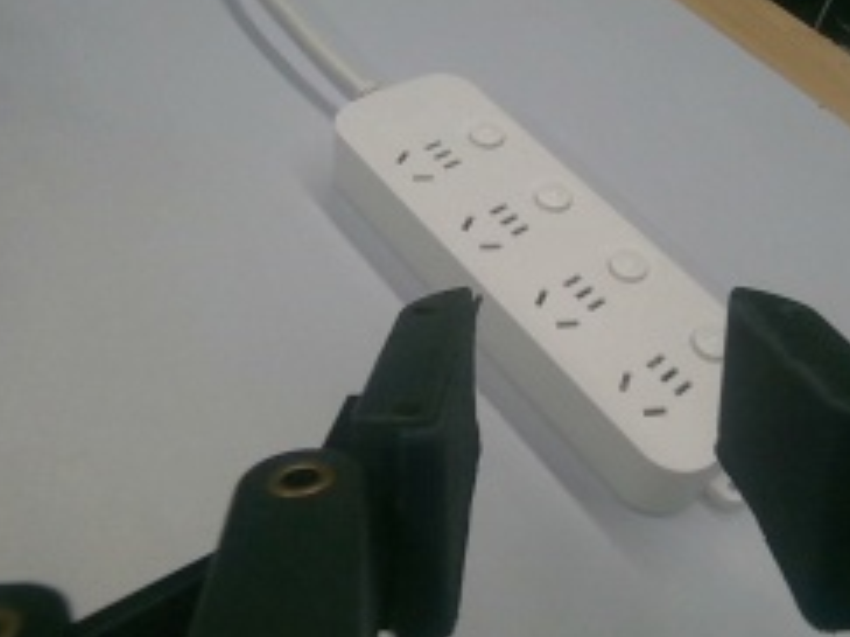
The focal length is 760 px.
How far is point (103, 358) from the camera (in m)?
0.258
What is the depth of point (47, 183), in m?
0.301
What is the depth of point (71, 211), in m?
0.294
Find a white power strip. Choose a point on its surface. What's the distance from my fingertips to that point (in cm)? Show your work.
Where the fingertips would meet: at (576, 359), depth ≈ 11.2 cm
White power strip: at (547, 278), depth ≈ 26.6 cm
Forward = object depth − fingertip depth = 26.6 − 11.2 = 15.4 cm
Right of the fingertips ≈ 0.2 cm
Down from the fingertips ≈ -1.7 cm
Straight-line distance = √(forward² + right² + down²) = √(15.4² + 0.2² + (-1.7)²) = 15.5 cm
